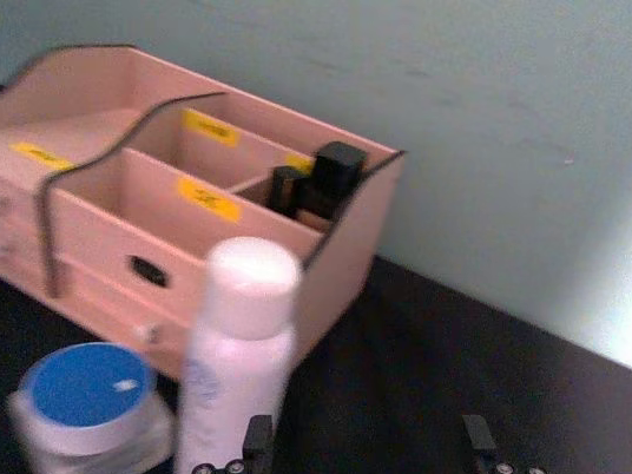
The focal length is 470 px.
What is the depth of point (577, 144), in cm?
39.4
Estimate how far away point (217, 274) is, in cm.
16.5
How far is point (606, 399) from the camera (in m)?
0.394
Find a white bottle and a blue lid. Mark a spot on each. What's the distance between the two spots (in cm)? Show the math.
White bottle: at (235, 367), depth ≈ 17.7 cm
Blue lid: at (89, 406), depth ≈ 20.9 cm
Difference in the image plane ≈ 7.8 cm
Depth difference = 20.9 - 17.7 = 3.2 cm
Total distance = √(difference in the image plane² + depth difference²) = √(7.8² + 3.2²) = 8.4 cm
